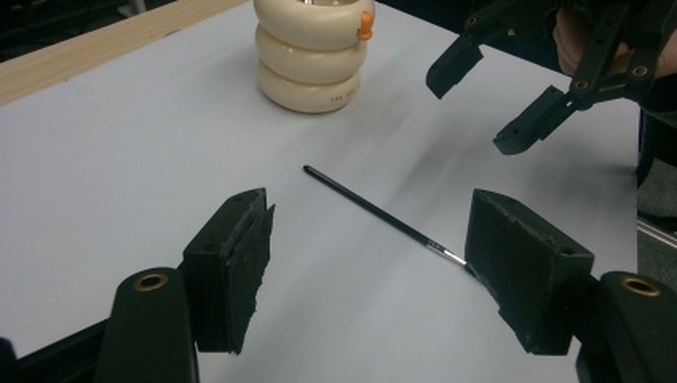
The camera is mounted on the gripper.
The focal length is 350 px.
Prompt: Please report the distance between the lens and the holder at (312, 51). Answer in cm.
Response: I'd estimate 27.8 cm.

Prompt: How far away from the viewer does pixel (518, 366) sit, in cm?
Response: That's 20.8 cm.

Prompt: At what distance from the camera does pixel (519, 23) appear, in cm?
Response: Approximately 21.0 cm.

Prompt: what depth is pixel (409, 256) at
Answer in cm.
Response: About 24.6 cm.

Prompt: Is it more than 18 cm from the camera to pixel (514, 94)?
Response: Yes.

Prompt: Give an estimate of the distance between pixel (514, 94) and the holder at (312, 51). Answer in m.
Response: About 0.260 m apart.

